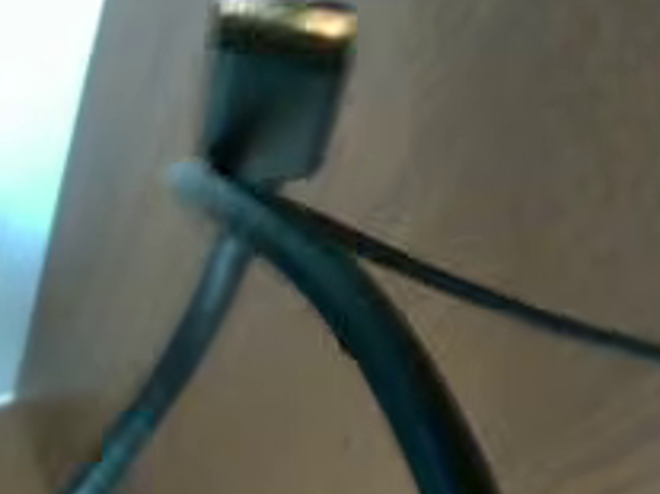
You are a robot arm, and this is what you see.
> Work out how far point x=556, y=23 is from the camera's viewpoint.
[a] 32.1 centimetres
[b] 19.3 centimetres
[a] 32.1 centimetres
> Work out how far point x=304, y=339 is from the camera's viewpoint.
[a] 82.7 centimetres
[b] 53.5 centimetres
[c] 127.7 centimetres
[b] 53.5 centimetres
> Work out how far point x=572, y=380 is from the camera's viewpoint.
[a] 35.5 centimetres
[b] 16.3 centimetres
[a] 35.5 centimetres
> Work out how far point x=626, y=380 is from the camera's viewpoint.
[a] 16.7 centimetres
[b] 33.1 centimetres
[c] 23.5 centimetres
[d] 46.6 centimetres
[b] 33.1 centimetres
